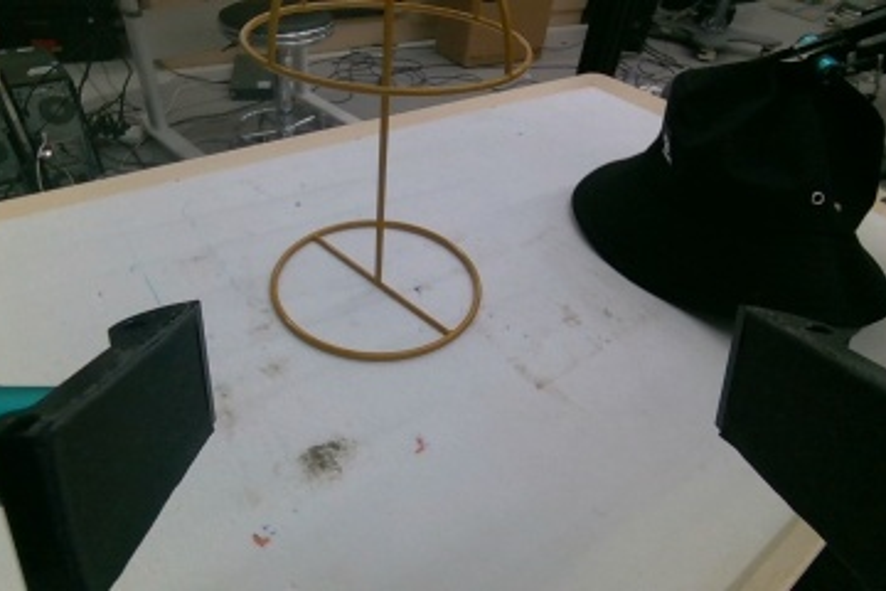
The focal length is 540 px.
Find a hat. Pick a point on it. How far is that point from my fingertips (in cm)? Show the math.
Where the fingertips would meet: at (456, 330), depth ≈ 11.4 cm
Hat: at (719, 215), depth ≈ 40.5 cm
Forward = object depth - fingertip depth = 40.5 - 11.4 = 29.1 cm
Right of the fingertips ≈ 22.5 cm
Down from the fingertips ≈ -6.9 cm
Distance = √(forward² + right² + down²) = √(29.1² + 22.5² + (-6.9)²) = 37.4 cm
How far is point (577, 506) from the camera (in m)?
0.290
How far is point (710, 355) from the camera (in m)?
0.381
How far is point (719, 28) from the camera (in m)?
3.281
